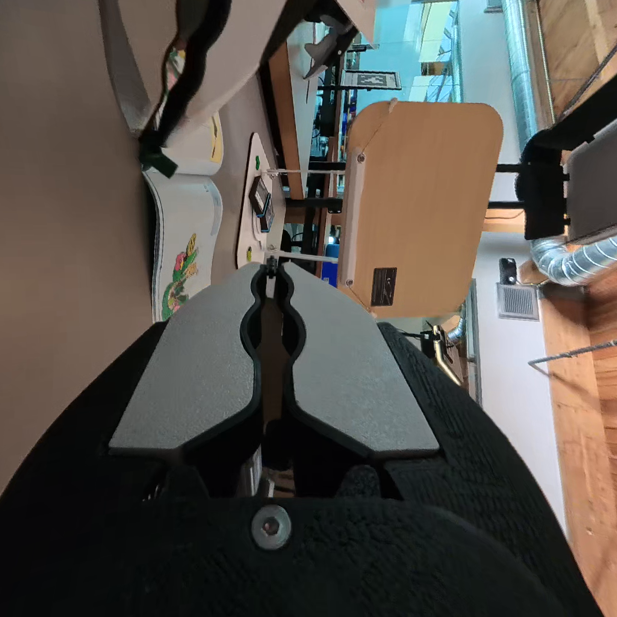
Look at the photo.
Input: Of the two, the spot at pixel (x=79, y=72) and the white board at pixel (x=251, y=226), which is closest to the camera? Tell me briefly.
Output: the spot at pixel (x=79, y=72)
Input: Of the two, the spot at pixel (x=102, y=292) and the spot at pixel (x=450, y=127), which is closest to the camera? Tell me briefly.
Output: the spot at pixel (x=102, y=292)
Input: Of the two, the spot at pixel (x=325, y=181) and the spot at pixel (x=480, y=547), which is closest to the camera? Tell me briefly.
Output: the spot at pixel (x=480, y=547)
